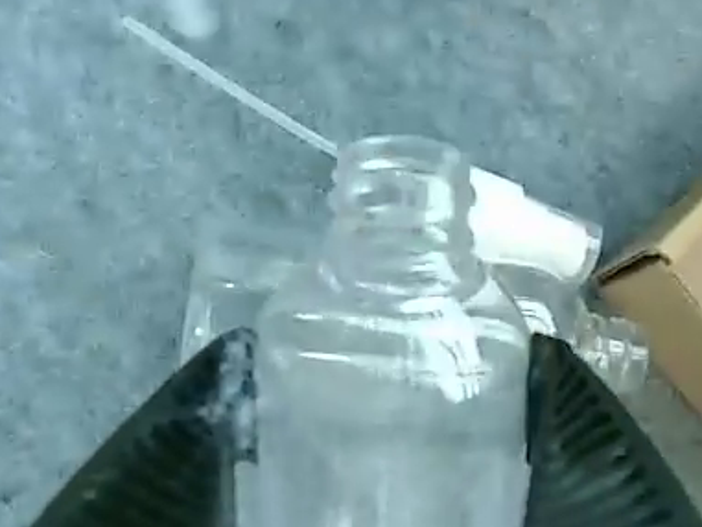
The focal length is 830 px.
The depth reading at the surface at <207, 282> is 217 mm.
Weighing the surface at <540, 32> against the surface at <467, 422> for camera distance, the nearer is the surface at <467, 422>.
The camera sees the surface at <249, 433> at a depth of 110 mm.
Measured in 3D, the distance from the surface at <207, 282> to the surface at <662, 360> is 122 mm.
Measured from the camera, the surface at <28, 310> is 214 mm away.
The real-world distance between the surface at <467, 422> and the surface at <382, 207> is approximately 36 mm.
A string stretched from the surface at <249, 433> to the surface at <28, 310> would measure 123 mm.
